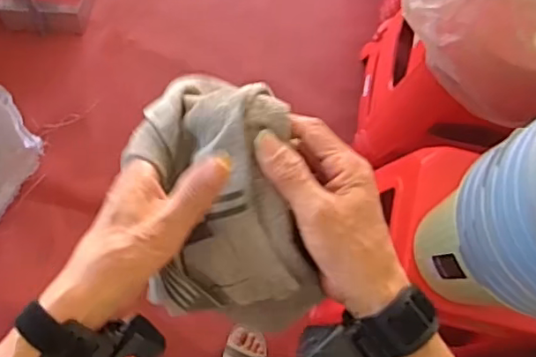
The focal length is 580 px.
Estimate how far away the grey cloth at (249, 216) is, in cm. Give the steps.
Endpoints: (203, 75), (250, 330)
Real span ≈ 19.8 cm
Span in pixels = √((250 - 203)² + (330 - 75)²) = 259 px
Distance from the camera = focal length · real span / span in pixels = 580 · 19.8 / 259 = 44.3 cm
